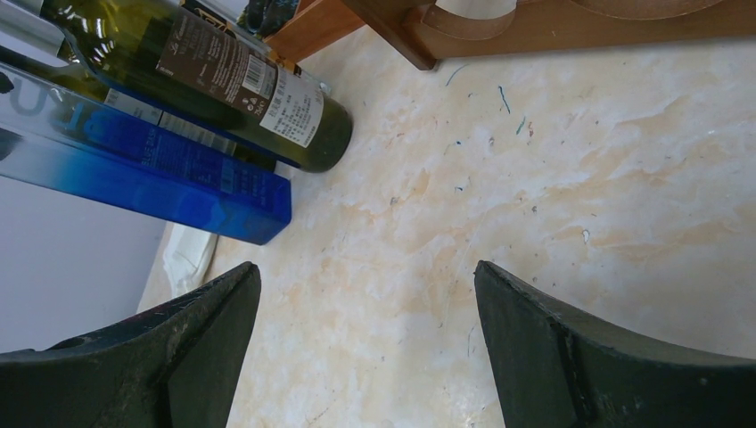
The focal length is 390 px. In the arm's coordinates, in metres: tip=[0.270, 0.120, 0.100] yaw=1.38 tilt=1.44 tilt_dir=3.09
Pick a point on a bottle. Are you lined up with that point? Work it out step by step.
Bottle: at (79, 149)
Where the gripper would land if lowered straight down: (491, 314)
Gap right in the image ≈ -0.222 m
Gap up in the image ≈ 0.132 m
Image right, in the arm's axes = (cos(yaw), sin(yaw)) = (cos(1.38), sin(1.38)) = (0.190, 0.982)
Image up, in the arm's axes = (-sin(yaw), cos(yaw)) = (-0.982, 0.190)
Move = gap right * image right + gap up * image up = -0.222 * (0.190, 0.982) + 0.132 * (-0.982, 0.190) = (-0.172, -0.193) m
Goal = tip + move = (0.270, 0.120) + (-0.172, -0.193) = (0.098, -0.073) m
Distance to move = sqrt((-0.172)^2 + (-0.193)^2) = 0.259 m
Lined up (within 0.02 m)? 0.259 >= 0.02, so no
